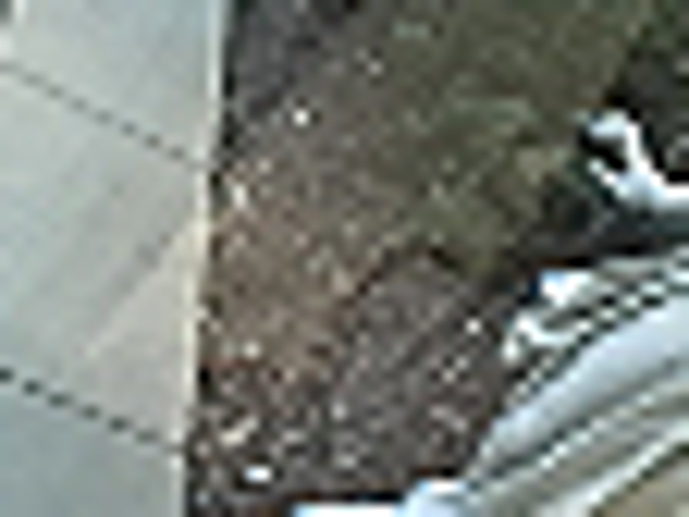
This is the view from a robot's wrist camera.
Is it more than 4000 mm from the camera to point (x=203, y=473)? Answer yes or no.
No
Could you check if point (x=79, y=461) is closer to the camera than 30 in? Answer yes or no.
No
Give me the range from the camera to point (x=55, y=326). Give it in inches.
Roughly 65.1 in.
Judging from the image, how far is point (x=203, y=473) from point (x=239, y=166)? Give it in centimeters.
It's about 70.6 cm.
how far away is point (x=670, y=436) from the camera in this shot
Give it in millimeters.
About 1077 mm.
